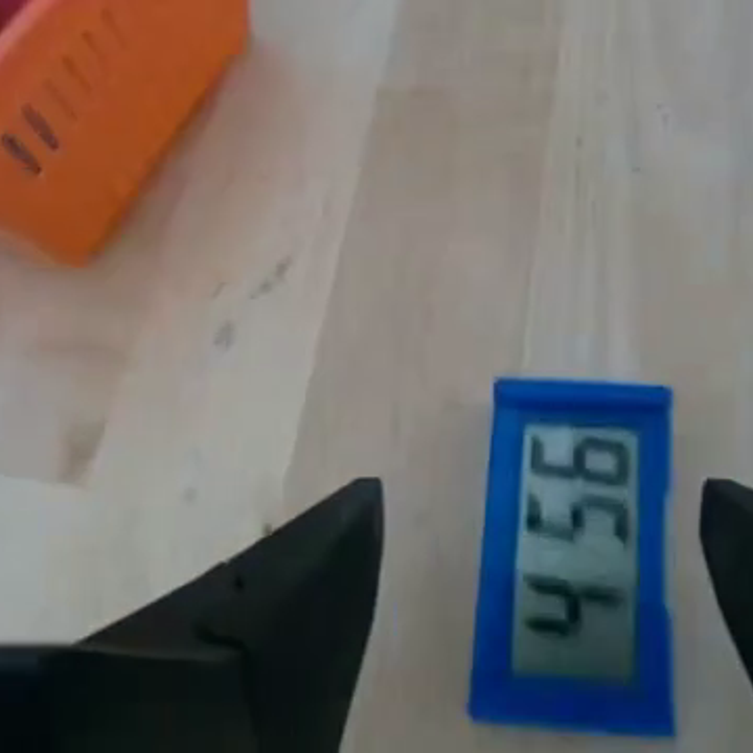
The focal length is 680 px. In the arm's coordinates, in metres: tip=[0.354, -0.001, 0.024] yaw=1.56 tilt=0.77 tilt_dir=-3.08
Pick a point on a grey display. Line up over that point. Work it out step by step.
Grey display: pixel (582, 549)
Spot straight below the gripper: (540, 503)
Error right in the picture ≈ 0.006 m
Error up in the picture ≈ -0.008 m
Picture right, in the arm's axes = (cos(yaw), sin(yaw)) = (cos(1.56), sin(1.56)) = (0.011, 1.000)
Picture up, in the arm's axes = (-sin(yaw), cos(yaw)) = (-1.000, 0.011)
Move = error right · picture right + error up · picture up = 0.006 · (0.011, 1.000) + (-0.008) · (-1.000, 0.011) = (0.008, 0.006) m
New position = tip + move = (0.354, -0.001) + (0.008, 0.006) = (0.362, 0.005) m
Distance to move = √(0.008² + 0.006²) = 0.010 m
Already lined up (within 0.02 m)? 0.010 < 0.02, so yes
